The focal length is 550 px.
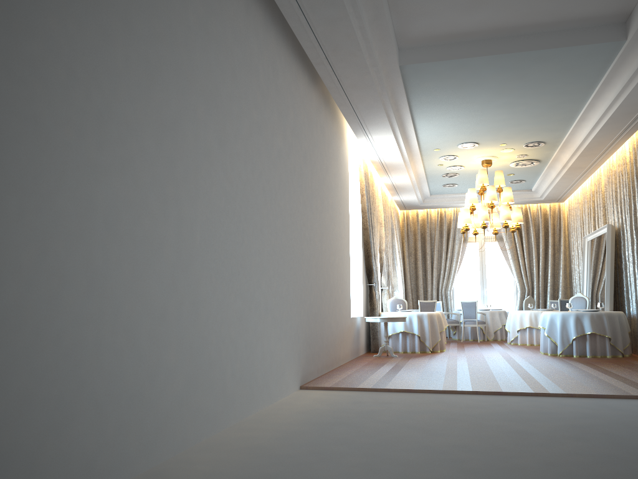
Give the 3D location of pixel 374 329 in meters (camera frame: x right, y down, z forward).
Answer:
(1.17, 1.90, 11.71)

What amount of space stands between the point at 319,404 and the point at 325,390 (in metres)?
0.95

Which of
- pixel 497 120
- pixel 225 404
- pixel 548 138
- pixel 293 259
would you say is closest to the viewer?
pixel 225 404

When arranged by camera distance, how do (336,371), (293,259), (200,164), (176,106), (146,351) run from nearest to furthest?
(146,351) < (176,106) < (200,164) < (293,259) < (336,371)

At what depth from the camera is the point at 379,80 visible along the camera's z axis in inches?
306

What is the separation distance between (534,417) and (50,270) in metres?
4.21

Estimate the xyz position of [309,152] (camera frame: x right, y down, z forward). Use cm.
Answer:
(-13, -120, 763)

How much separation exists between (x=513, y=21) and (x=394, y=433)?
542cm

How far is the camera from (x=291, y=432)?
14.6 feet

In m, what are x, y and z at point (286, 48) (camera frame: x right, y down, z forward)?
(-0.39, -2.33, 6.76)

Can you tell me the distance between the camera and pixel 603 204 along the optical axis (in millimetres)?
12782

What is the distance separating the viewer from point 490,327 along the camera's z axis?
50.2 ft

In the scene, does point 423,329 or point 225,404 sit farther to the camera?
point 423,329

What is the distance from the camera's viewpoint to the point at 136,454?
333cm

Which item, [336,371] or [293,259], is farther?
[336,371]

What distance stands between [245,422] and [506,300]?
67.1ft

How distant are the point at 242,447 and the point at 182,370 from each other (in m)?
0.71

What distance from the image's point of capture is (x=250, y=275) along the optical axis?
528 cm

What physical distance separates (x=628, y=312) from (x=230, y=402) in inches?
376

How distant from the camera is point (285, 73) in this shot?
21.9 ft

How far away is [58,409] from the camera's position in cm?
269

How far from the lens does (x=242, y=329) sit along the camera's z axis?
16.5 feet

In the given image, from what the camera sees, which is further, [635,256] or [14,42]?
[635,256]
